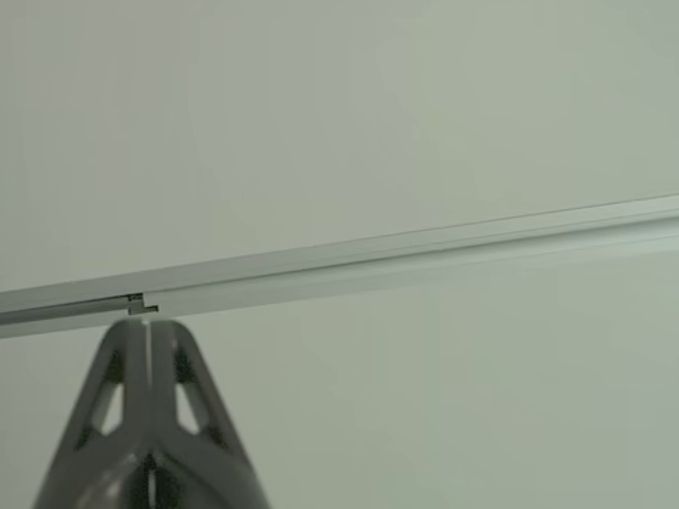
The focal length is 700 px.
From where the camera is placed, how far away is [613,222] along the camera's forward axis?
75.1cm

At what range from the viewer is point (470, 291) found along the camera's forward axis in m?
0.762

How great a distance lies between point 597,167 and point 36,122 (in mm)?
505

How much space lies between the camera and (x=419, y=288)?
74.9cm

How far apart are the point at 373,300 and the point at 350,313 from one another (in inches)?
1.03

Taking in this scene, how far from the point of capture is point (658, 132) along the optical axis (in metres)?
0.709

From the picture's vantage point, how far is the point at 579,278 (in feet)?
2.551

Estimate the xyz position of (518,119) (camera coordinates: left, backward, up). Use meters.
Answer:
(-0.151, -0.673, 0.117)

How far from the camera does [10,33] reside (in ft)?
1.740

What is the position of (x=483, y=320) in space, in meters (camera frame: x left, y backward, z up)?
(-0.142, -0.777, -0.068)

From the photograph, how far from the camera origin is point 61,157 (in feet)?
1.918

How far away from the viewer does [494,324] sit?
781 millimetres

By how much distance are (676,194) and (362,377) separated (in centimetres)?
34.1

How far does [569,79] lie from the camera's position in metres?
0.666

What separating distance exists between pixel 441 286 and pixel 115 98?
374mm

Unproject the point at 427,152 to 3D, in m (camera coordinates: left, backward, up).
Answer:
(-0.074, -0.671, 0.091)
